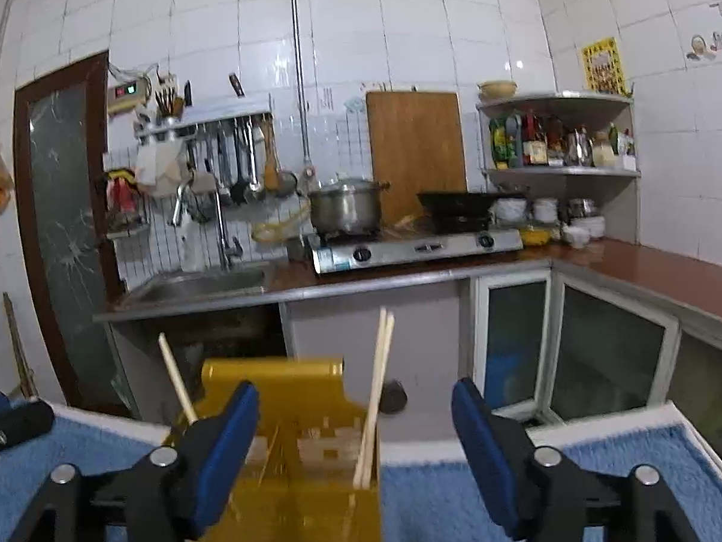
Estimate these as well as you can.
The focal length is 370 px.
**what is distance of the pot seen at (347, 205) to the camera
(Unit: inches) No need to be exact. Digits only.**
46

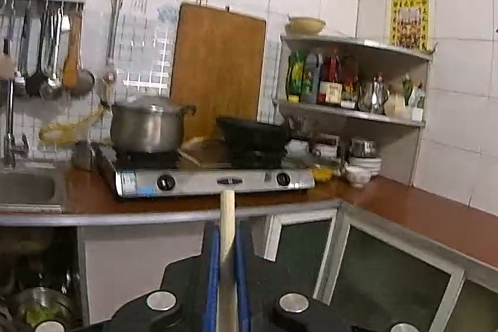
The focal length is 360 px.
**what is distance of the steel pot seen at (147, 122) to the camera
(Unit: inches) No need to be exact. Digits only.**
42

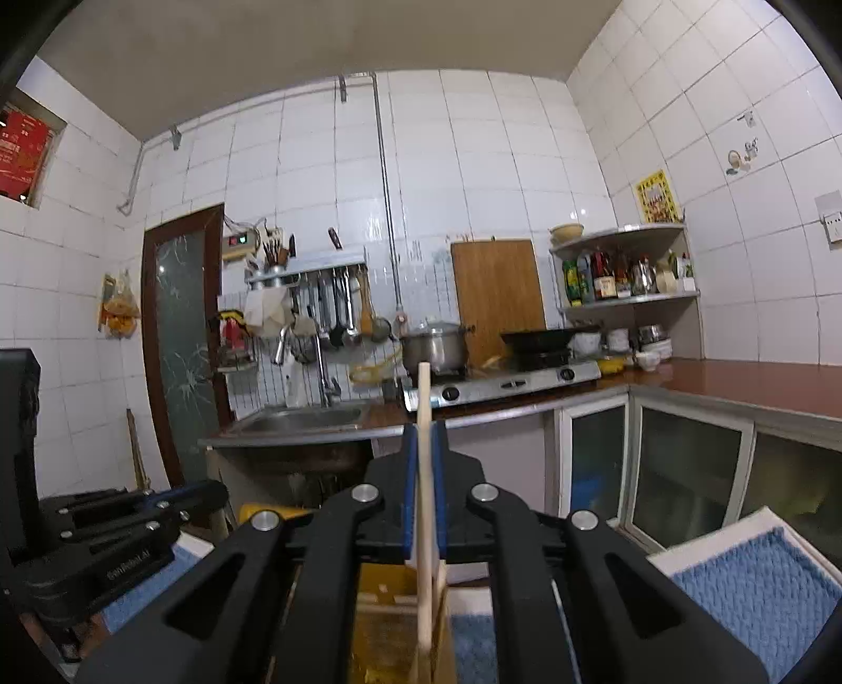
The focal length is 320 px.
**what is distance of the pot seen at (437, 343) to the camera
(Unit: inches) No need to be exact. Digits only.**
44

